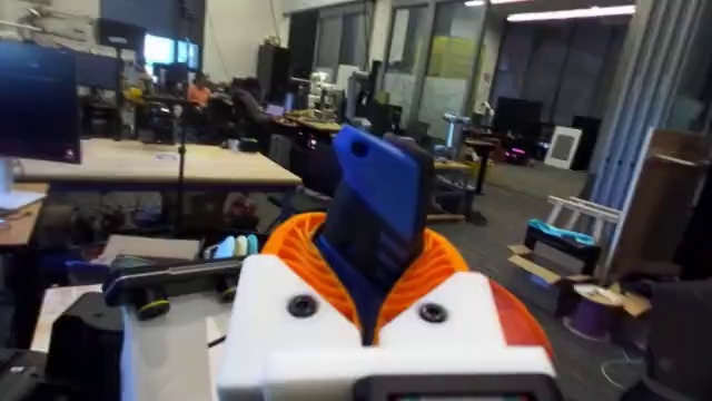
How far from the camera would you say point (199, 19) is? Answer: 462 centimetres
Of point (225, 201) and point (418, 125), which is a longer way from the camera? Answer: point (418, 125)
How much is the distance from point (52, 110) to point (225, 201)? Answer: 136 centimetres
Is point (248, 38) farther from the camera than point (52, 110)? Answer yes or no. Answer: yes
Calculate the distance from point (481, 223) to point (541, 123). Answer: 239 centimetres
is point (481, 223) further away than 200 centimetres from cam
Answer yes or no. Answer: yes
